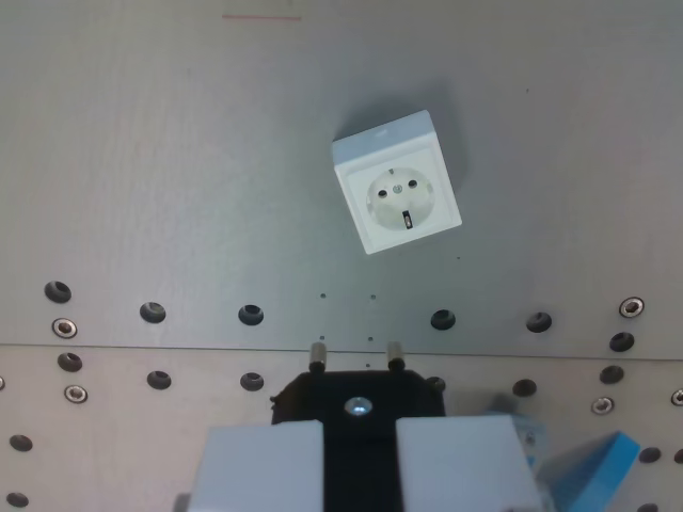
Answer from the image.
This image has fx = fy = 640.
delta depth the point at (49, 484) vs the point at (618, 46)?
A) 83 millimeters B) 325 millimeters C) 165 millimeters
C)
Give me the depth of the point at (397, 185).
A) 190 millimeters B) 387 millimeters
B)
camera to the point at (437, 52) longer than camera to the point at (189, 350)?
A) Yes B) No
B)
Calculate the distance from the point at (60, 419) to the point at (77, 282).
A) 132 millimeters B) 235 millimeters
A)
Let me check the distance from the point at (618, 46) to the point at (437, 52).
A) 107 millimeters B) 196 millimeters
A)
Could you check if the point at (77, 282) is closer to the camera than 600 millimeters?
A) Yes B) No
A)
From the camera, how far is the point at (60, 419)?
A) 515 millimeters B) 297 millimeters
A)
